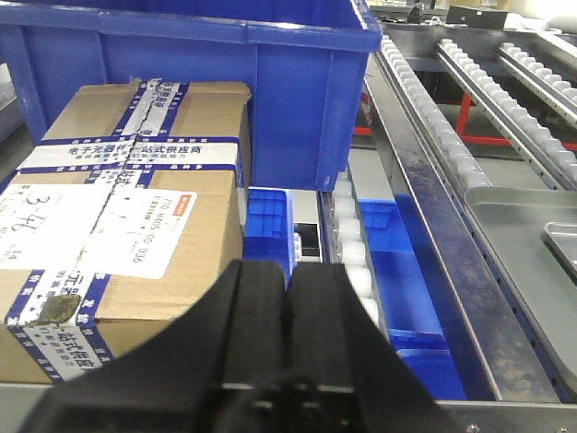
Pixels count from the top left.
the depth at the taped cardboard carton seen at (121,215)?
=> 27 cm
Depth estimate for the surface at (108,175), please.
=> 30 cm
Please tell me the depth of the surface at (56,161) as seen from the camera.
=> 31 cm
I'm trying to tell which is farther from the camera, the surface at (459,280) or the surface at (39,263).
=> The surface at (459,280)
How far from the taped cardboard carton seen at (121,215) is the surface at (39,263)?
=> 5 cm
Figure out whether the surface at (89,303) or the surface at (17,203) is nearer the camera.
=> The surface at (89,303)
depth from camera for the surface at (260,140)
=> 45 cm
